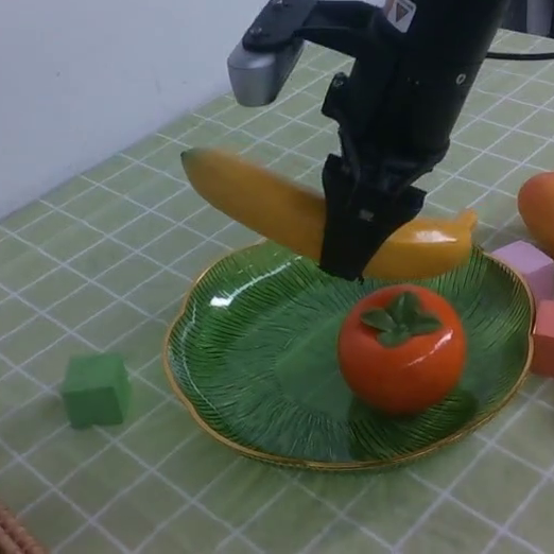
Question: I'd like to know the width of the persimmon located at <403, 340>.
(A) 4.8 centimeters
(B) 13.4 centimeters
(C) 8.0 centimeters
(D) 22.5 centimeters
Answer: (C)

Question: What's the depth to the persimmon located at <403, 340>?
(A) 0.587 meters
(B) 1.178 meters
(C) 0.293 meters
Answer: (A)

